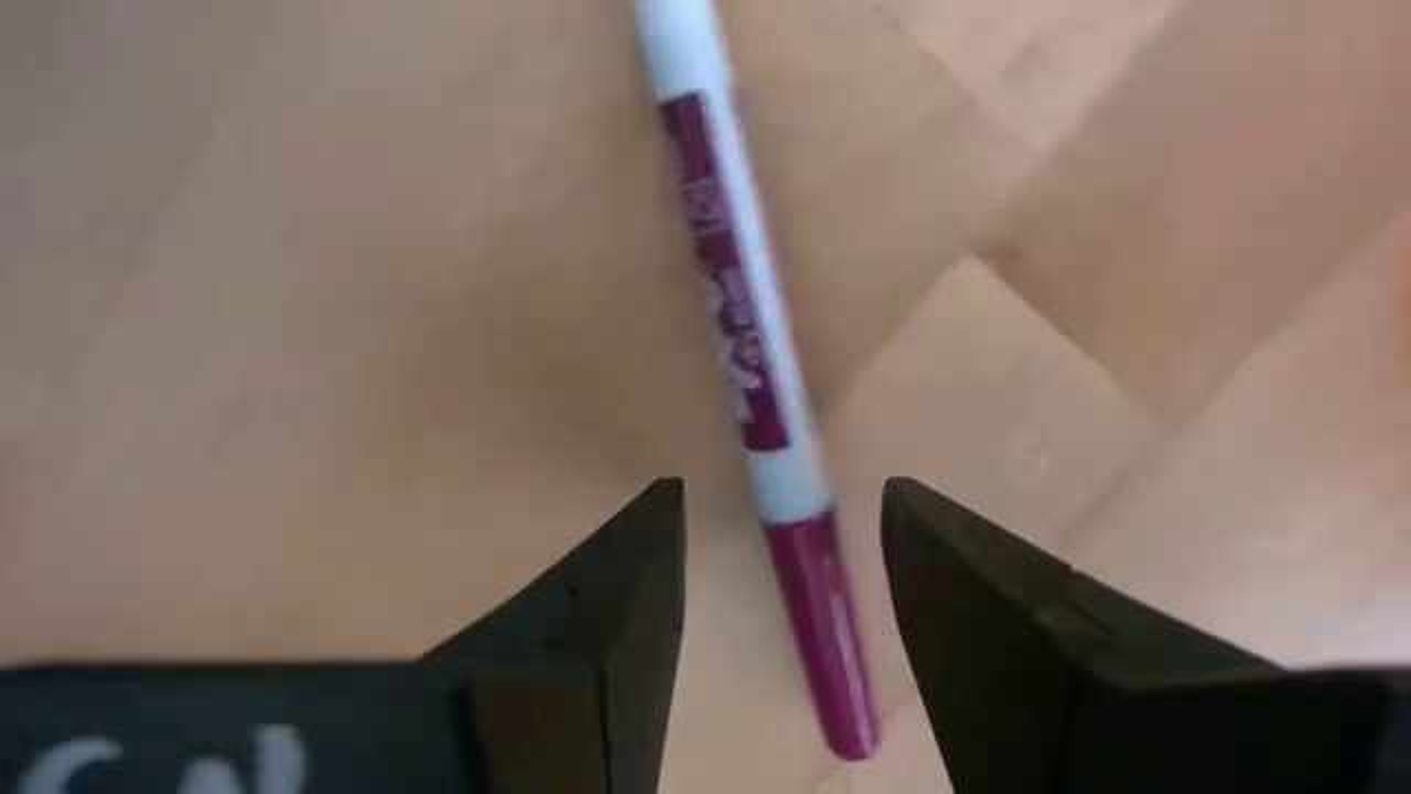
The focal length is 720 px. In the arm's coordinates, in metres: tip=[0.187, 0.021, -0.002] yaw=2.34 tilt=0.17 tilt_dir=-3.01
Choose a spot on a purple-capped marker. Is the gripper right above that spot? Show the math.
Purple-capped marker: pixel (739, 398)
Going straight down, the gripper lands at: (776, 513)
Offset right in the image ≈ -0.006 m
Offset up in the image ≈ 0.018 m
Image right, in the arm's axes = (cos(yaw), sin(yaw)) = (cos(2.34), sin(2.34)) = (-0.696, 0.718)
Image up, in the arm's axes = (-sin(yaw), cos(yaw)) = (-0.718, -0.696)
Move = offset right * image right + offset up * image up = -0.006 * (-0.696, 0.718) + 0.018 * (-0.718, -0.696) = (-0.009, -0.017) m
Target = tip + move = (0.187, 0.021) + (-0.009, -0.017) = (0.178, 0.004) m
Length of the move = sqrt((-0.009)^2 + (-0.017)^2) = 0.019 m
Lined up (within 0.02 m)? 0.019 < 0.02, so yes
